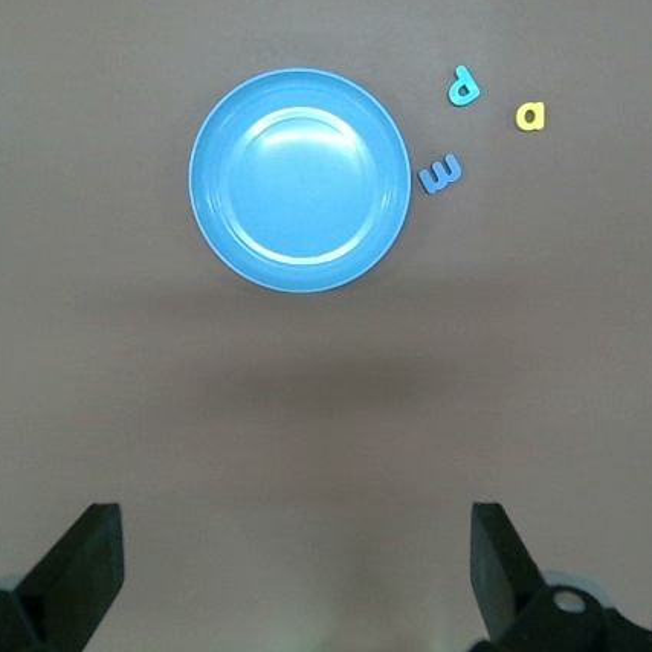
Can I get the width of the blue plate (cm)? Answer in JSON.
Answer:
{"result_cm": 19.7}
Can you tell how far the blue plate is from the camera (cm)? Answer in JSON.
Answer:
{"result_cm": 54.4}
